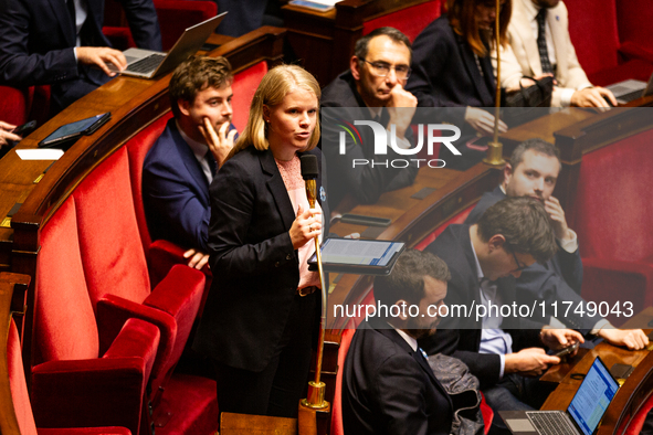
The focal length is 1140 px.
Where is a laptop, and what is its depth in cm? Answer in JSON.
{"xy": [174, 55], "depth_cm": 386.1}
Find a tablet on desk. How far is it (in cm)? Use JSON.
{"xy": [358, 256], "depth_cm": 267.3}
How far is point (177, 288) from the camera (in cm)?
331.5
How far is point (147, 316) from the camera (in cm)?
314.3
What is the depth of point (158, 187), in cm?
347.9
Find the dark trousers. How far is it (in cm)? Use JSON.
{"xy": [276, 373], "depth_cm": 305.1}
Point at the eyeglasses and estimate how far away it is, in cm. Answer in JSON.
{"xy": [387, 67], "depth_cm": 372.8}
